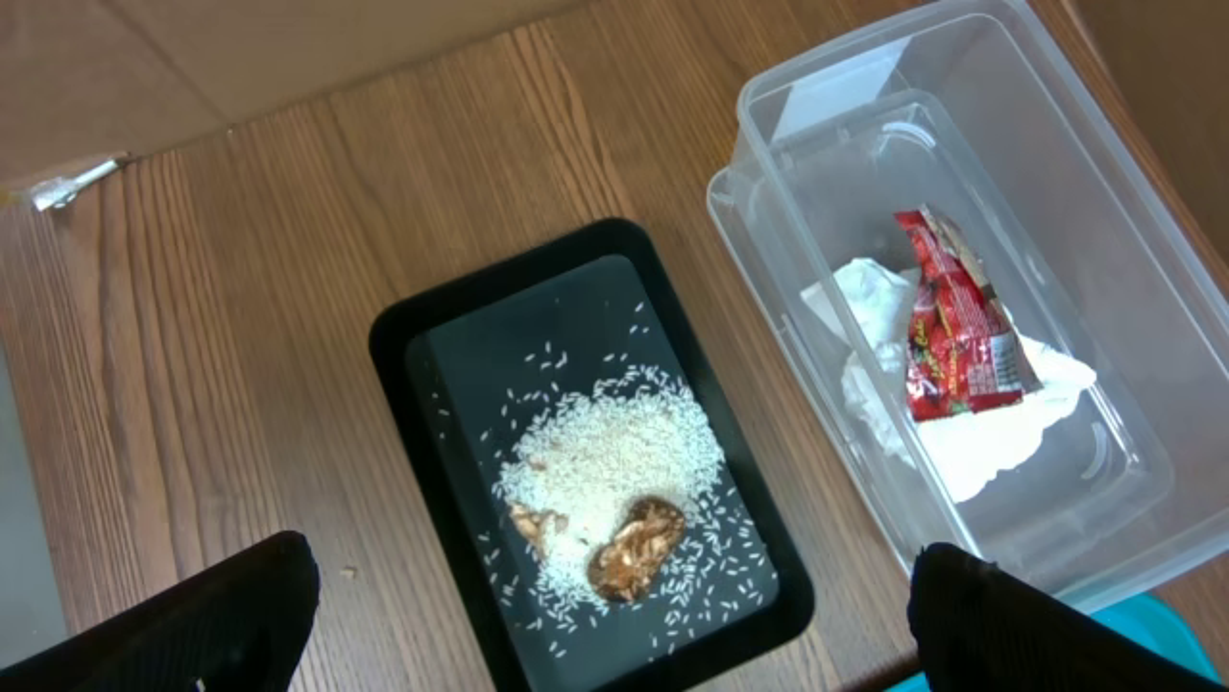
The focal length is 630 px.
Prompt: how wide is the brown food scrap located at [625, 566], more than 20 mm? Return a boolean.
Response: True

Prompt: Can u tell how long the brown food scrap located at [625, 566] is
Response: About 69 mm.

Prompt: Which is the more faraway one, the black tray located at [565, 296] or the red wrapper located at [970, 373]?
Response: That would be the black tray.

